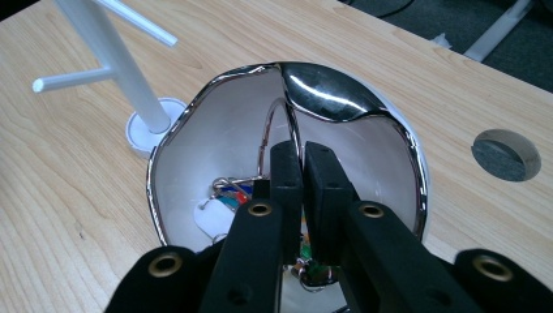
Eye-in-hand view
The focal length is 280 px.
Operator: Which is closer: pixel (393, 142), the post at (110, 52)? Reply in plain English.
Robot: It's pixel (393, 142).
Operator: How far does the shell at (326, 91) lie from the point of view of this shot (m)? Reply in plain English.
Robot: 0.120m.
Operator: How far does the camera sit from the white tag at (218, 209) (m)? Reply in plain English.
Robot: The white tag at (218, 209) sits about 0.176m away.
